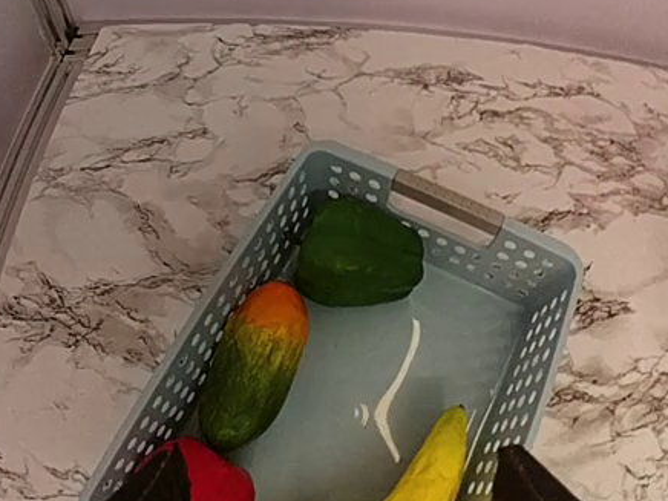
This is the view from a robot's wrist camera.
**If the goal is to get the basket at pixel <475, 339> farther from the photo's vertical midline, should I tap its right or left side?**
left

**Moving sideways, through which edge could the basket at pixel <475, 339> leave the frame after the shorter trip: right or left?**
right

